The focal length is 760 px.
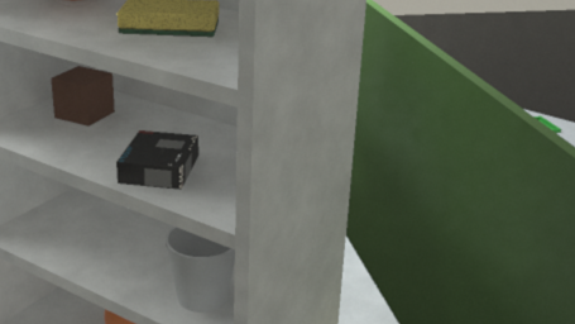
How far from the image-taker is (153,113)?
1.026 m

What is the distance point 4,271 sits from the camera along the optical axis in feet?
3.519

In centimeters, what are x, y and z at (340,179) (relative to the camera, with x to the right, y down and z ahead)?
(6.3, 2.0, 90.5)

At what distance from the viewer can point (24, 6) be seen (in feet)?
2.993

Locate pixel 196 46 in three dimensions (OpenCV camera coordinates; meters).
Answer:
(-0.096, -0.122, 0.801)

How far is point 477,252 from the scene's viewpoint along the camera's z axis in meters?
1.241

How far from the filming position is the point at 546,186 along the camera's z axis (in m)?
1.035

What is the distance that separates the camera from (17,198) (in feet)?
3.463

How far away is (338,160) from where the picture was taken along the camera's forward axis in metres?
0.884

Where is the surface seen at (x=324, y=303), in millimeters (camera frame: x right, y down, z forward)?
(46, 176, 964)

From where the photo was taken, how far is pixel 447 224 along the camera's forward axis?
1.336 meters

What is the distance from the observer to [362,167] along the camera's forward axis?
1745mm
